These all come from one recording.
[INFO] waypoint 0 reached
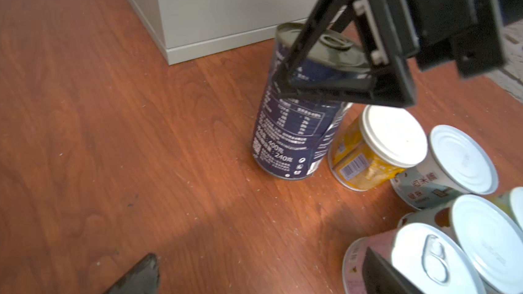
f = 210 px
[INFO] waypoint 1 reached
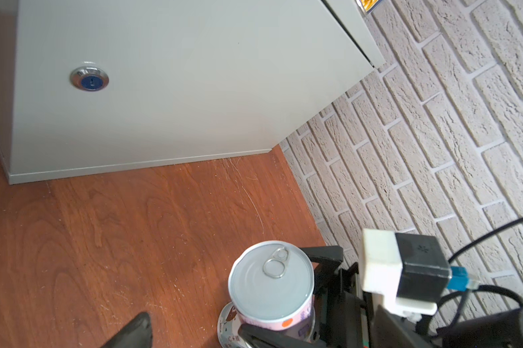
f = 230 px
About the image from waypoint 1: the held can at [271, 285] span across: 7.3 cm.
